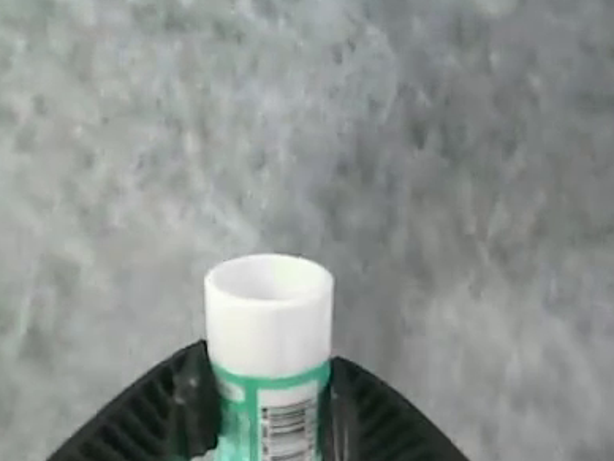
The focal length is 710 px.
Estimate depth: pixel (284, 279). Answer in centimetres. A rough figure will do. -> Pixel (284, 279) has a depth from the camera of 12 centimetres.
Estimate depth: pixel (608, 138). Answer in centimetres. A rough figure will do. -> Pixel (608, 138) has a depth from the camera of 13 centimetres.
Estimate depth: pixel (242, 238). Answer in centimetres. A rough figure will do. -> Pixel (242, 238) has a depth from the camera of 14 centimetres.
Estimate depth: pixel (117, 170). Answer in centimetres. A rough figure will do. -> Pixel (117, 170) has a depth from the camera of 13 centimetres.
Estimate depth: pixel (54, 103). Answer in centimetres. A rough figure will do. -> Pixel (54, 103) has a depth from the camera of 13 centimetres.
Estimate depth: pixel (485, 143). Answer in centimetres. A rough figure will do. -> Pixel (485, 143) has a depth from the camera of 13 centimetres.
